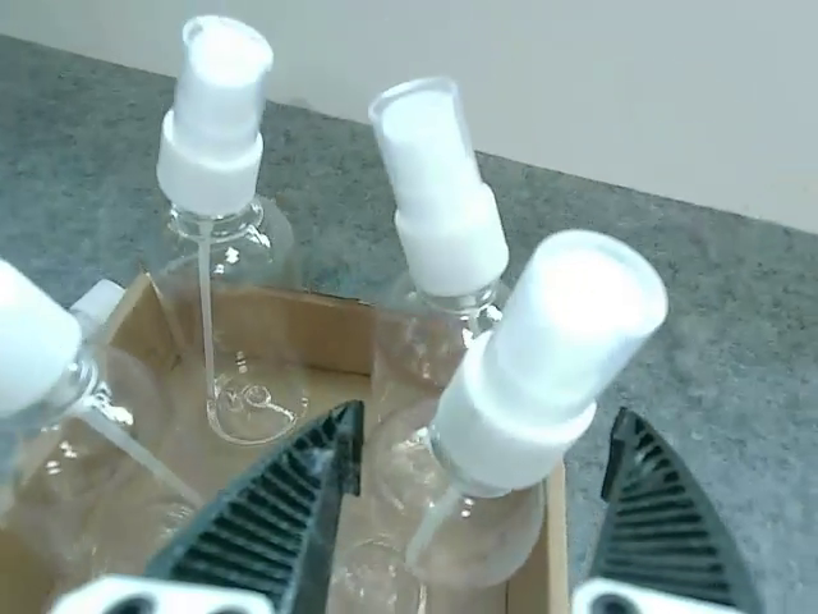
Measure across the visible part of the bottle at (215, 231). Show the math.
Actual size: about 3.1 cm
Edge pixels: (170, 237), (288, 223)
Apparent size = sqrt((288 - 170)^2 + (237 - 223)^2) = 119 px
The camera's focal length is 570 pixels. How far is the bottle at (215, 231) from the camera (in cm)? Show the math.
Depth = focal length * actual size / apparent size = 570 * 3.1 / 119 = 14.8 cm
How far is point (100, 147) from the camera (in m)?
0.318
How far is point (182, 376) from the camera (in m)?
0.226
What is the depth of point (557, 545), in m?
0.158
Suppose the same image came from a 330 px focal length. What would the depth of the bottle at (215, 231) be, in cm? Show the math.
Depth = focal length * actual size / apparent size = 330 * 3.1 / 119 = 8.6 cm
